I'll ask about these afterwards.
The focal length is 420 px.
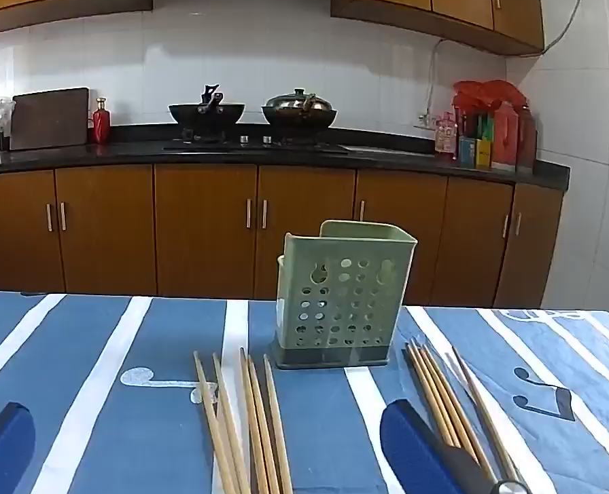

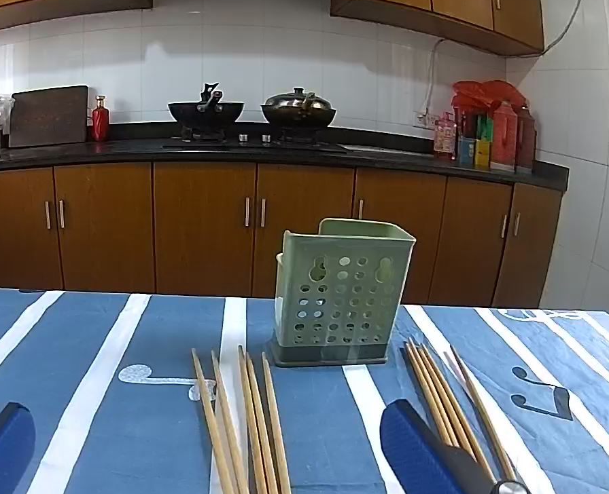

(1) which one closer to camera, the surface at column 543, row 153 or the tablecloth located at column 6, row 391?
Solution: The tablecloth located at column 6, row 391.
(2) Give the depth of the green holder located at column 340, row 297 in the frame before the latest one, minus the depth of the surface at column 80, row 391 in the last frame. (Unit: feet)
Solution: 0.3 feet.
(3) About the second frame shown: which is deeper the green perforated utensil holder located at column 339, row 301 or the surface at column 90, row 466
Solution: The green perforated utensil holder located at column 339, row 301.
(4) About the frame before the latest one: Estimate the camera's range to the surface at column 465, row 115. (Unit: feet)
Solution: 6.8 feet.
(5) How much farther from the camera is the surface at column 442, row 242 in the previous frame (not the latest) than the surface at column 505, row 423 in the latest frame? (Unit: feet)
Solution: 4.6 feet.
